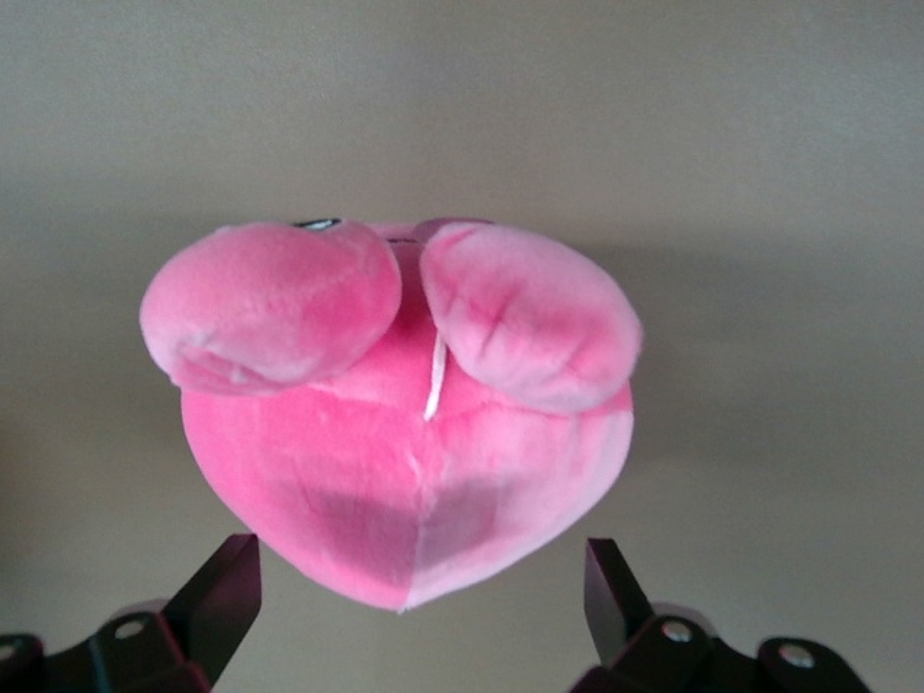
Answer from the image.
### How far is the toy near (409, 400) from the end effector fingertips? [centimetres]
The gap is 5 cm.

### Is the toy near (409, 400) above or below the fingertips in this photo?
The toy near (409, 400) appears above the fingertips in the photo.

